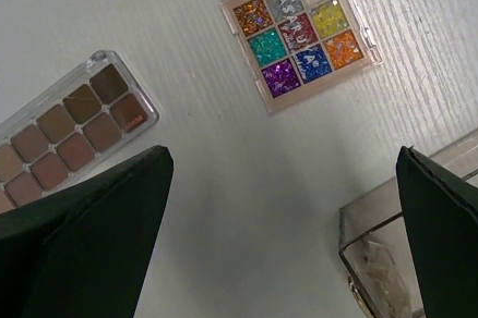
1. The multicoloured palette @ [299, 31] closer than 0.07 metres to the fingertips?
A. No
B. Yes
A. No
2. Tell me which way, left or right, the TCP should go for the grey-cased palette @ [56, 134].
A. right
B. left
B. left
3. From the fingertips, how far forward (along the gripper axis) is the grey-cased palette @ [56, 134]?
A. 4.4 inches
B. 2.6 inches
B. 2.6 inches
